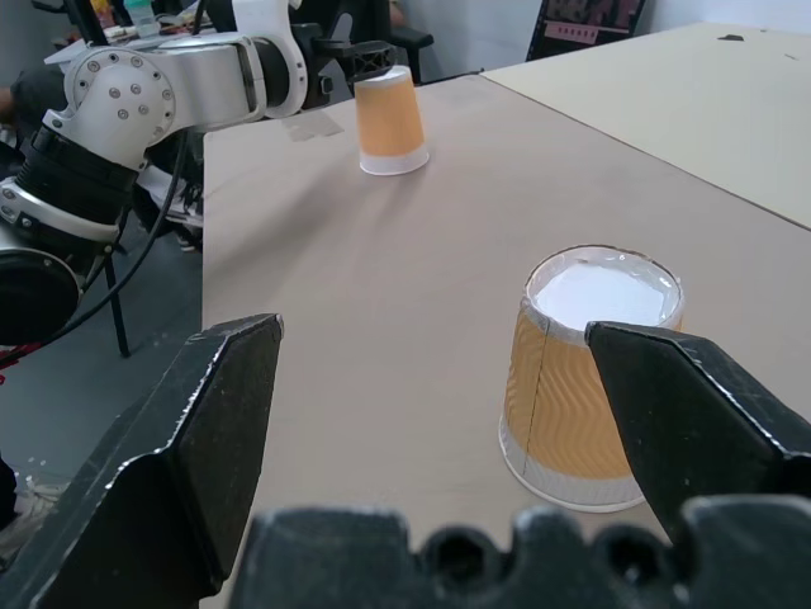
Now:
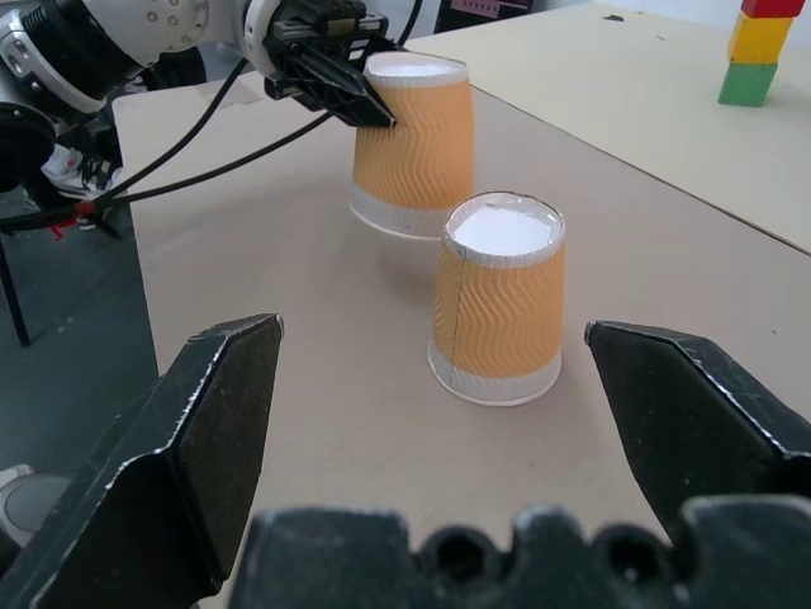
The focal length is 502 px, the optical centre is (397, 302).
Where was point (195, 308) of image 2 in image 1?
hidden
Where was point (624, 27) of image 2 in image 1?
[744, 46]
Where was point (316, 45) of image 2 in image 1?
moved
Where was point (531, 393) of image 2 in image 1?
[627, 498]
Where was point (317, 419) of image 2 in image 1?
[363, 502]
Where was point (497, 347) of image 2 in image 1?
[585, 441]
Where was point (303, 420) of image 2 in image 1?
[347, 502]
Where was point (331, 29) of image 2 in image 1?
moved
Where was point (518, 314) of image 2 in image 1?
hidden
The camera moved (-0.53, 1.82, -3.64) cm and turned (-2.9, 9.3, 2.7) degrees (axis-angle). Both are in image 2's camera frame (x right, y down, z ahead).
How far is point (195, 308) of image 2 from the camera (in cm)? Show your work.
In image 1: hidden, so can't triangulate
Estimated depth ~ 31.3 cm
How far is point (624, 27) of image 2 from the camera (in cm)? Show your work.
In image 1: (744, 46)
Lens distortion: small
With the camera's turn undone = (744, 46) rotated by (2.9, -9.3, -2.7) degrees = (630, 25)
Parallax in x = 630 - 624 = 6 px, too small to triangulate
Estimated depth ~ 72.8 cm
